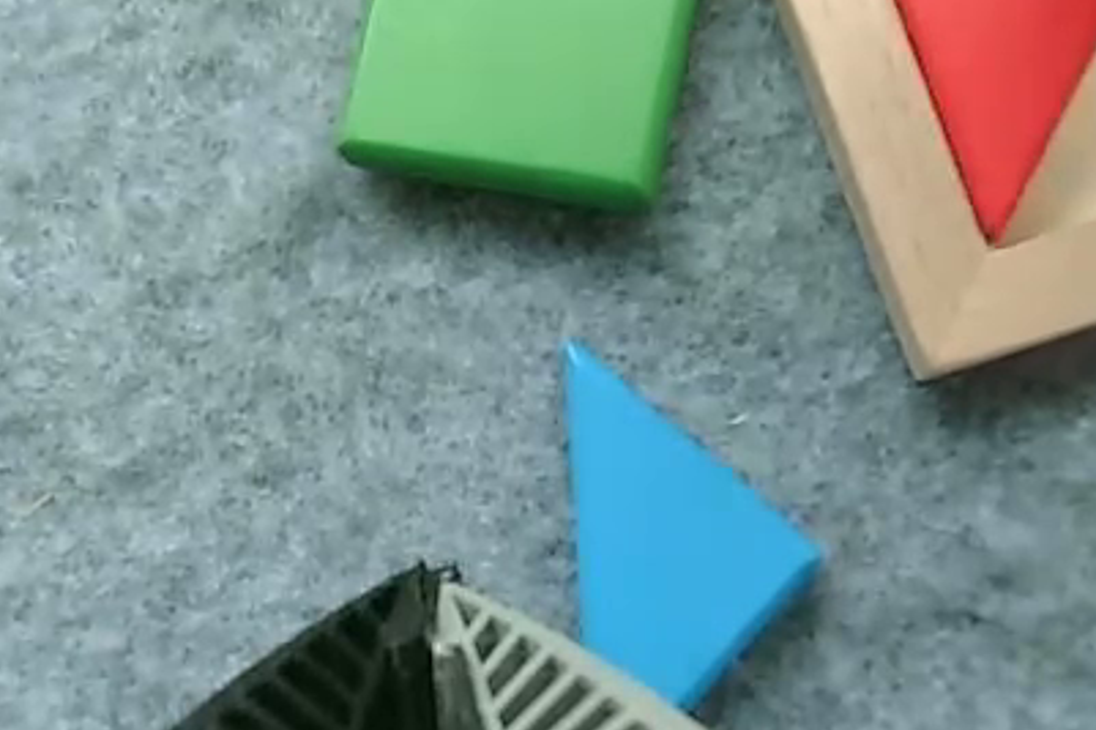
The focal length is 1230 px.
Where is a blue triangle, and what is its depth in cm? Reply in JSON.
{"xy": [673, 531], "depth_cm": 12.6}
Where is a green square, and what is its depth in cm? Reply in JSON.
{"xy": [534, 23], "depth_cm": 13.2}
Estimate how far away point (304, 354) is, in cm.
14.4
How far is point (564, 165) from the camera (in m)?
0.131
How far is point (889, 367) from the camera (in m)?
0.133
